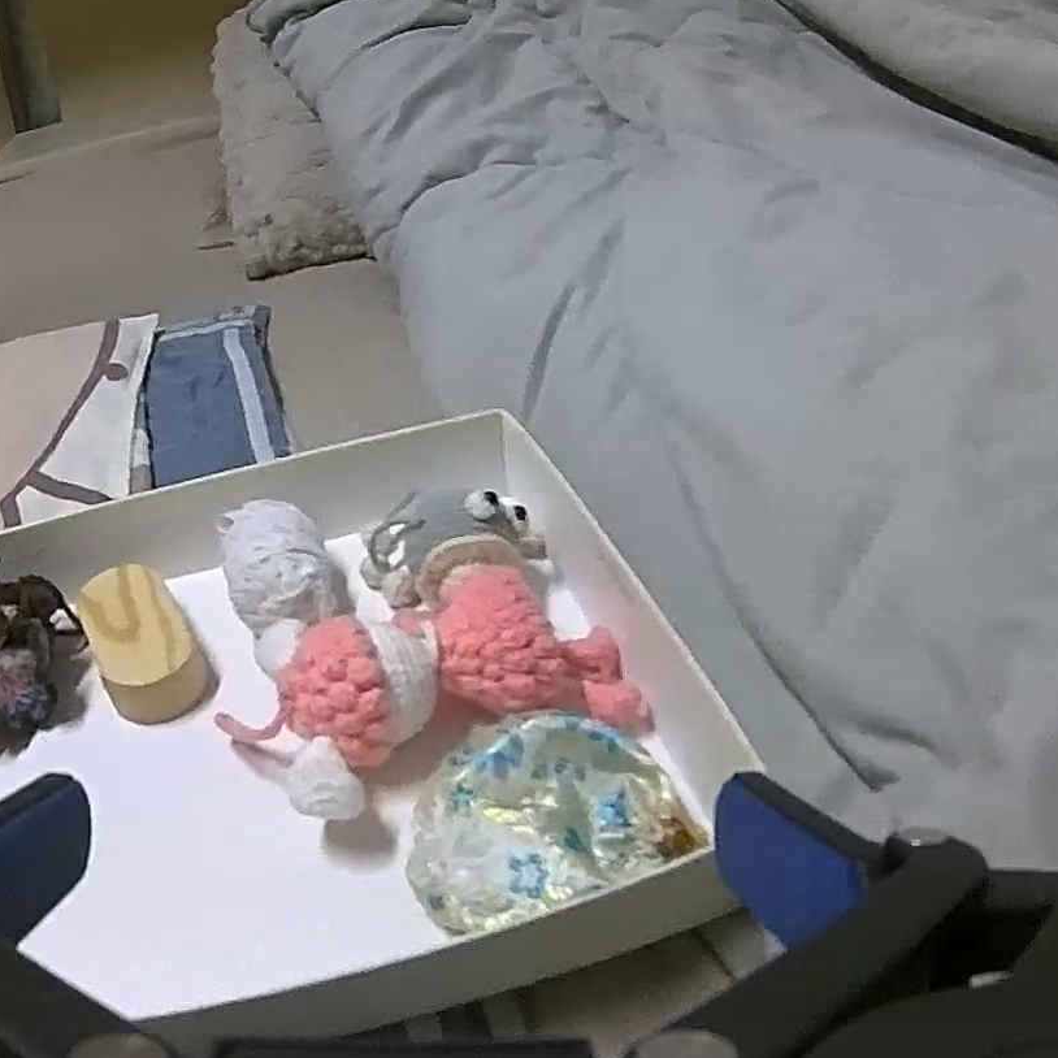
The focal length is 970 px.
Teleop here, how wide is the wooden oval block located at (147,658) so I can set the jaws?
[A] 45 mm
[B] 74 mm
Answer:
A
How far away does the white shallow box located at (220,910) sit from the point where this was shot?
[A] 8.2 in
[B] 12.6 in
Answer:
B
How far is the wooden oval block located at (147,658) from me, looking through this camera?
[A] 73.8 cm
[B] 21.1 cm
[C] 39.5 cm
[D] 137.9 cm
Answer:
C
